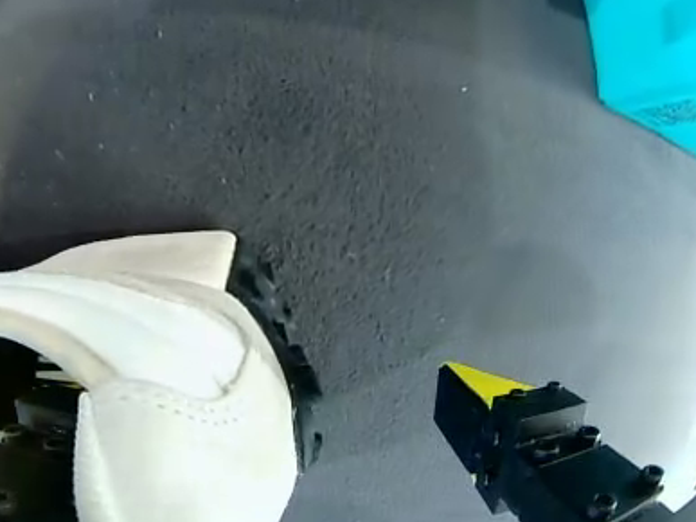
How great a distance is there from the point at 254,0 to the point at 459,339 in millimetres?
176

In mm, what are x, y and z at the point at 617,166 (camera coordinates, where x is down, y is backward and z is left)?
(-53, -187, -170)

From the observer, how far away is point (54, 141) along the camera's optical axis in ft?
0.38

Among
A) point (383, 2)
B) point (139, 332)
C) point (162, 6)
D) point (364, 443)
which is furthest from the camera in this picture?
point (364, 443)

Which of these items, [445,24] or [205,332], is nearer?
[205,332]

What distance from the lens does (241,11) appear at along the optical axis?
128 millimetres

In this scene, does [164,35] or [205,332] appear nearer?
[205,332]

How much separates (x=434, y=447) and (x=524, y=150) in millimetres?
155

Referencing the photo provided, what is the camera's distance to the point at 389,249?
156 mm

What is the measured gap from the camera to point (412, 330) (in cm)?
16.4

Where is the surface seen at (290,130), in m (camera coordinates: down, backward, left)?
(-0.051, -0.140, 0.022)

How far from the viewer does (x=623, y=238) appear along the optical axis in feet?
0.64

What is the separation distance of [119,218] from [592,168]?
24.0 cm

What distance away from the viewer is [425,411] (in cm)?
17.3

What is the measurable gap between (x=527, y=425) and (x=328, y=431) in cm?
11.3

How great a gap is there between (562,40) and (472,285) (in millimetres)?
152

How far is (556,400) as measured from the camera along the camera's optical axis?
74 mm

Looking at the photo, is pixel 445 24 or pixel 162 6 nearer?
pixel 162 6

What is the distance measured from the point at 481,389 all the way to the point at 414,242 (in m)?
0.08

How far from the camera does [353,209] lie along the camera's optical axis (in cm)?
15.0

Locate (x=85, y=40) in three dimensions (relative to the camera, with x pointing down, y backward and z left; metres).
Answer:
(-0.093, -0.112, 0.110)

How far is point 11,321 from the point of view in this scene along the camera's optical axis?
5.7cm

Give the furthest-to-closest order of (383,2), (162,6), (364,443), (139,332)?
(364,443) > (383,2) > (162,6) > (139,332)
